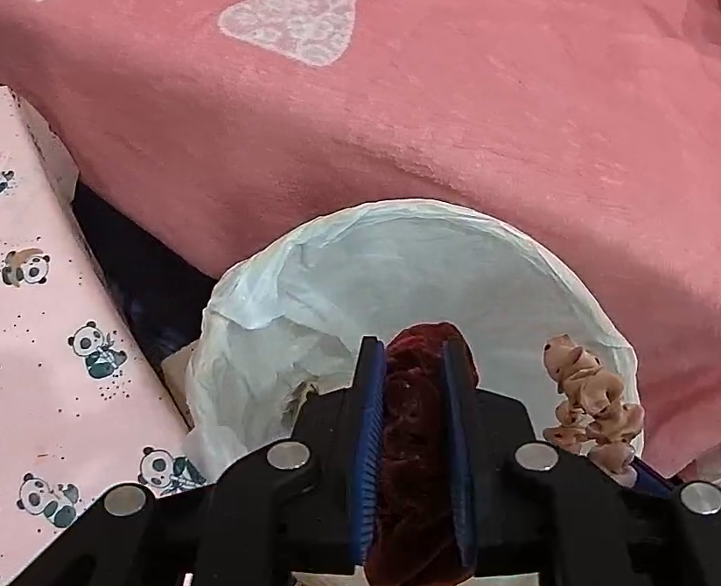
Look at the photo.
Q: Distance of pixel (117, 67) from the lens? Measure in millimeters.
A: 372 millimeters.
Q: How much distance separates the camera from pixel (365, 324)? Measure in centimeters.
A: 42.8 centimeters.
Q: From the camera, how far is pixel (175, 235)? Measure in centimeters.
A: 49.6 centimeters.
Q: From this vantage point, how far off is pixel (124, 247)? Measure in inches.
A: 21.9 inches.
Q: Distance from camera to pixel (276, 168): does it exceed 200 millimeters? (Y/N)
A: Y.
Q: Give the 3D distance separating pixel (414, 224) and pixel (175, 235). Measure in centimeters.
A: 26.1 centimeters.
